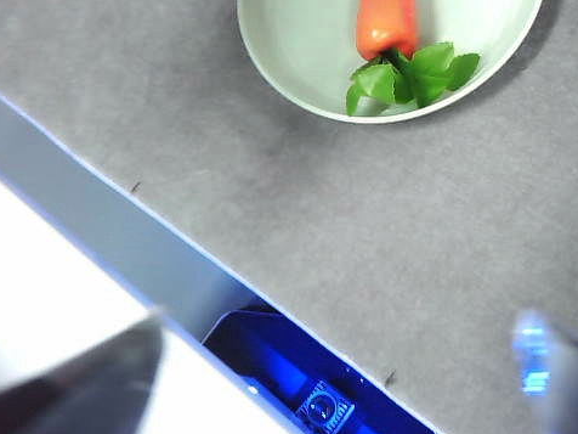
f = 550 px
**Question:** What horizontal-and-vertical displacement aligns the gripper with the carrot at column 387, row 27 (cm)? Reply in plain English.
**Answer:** Move 2.5 centimetres to the right and 6.2 centimetres up to align with the carrot at column 387, row 27.

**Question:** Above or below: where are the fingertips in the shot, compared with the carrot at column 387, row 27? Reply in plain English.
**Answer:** In the shot, the fingertips are below the carrot at column 387, row 27.

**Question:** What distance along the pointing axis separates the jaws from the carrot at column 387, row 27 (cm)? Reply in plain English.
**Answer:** 23.5 centimetres ahead.

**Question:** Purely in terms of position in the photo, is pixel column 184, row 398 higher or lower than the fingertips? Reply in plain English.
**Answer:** Pixel column 184, row 398 is lower in the photo.

